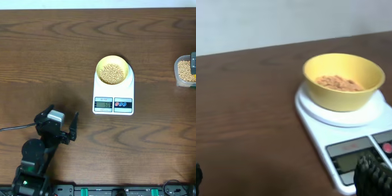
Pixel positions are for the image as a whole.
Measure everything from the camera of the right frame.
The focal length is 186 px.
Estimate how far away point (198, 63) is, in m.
0.492
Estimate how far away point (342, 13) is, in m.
0.595
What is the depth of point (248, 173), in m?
0.241
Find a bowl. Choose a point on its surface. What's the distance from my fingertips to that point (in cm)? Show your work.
Where the fingertips would meet: pixel (276, 169), depth: about 9.5 cm
Bowl: pixel (344, 80), depth: about 32.5 cm
Ahead = object depth - fingertip depth = 32.5 - 9.5 = 23.0 cm
Right of the fingertips: about 11.6 cm
Down from the fingertips: about -7.4 cm
Distance = sqrt(ahead^2 + right^2 + down^2) = sqrt(23.0^2 + 11.6^2 + (-7.4)^2) = 26.8 cm
